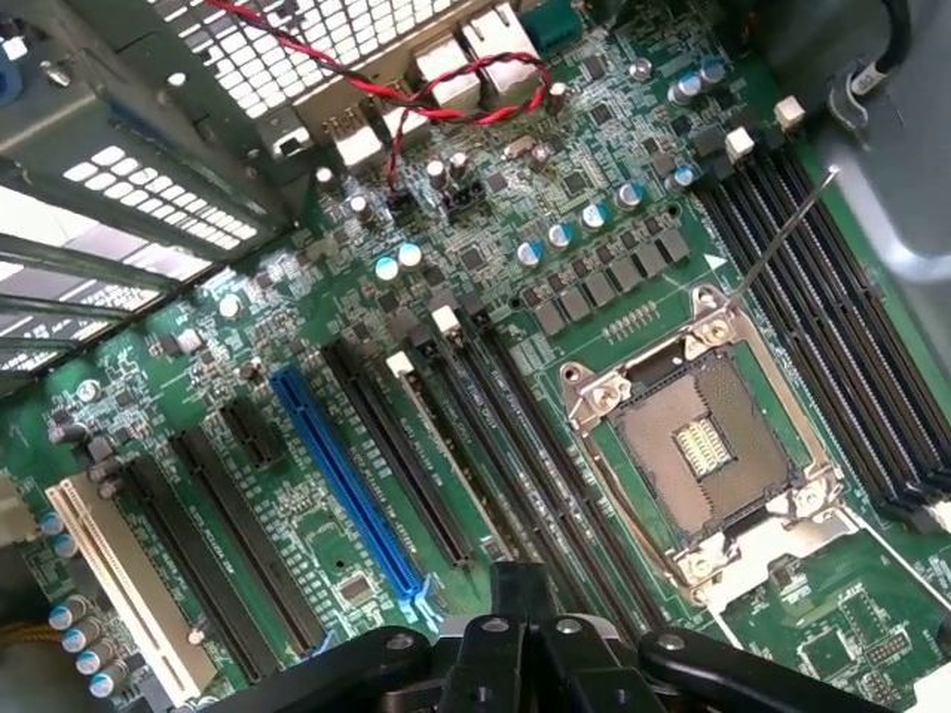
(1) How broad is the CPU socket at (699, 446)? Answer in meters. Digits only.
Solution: 0.080
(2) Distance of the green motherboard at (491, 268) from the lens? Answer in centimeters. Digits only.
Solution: 21.1
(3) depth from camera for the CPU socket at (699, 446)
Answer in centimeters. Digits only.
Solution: 21.3
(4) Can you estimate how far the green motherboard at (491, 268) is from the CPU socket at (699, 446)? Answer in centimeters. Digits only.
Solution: 10.0
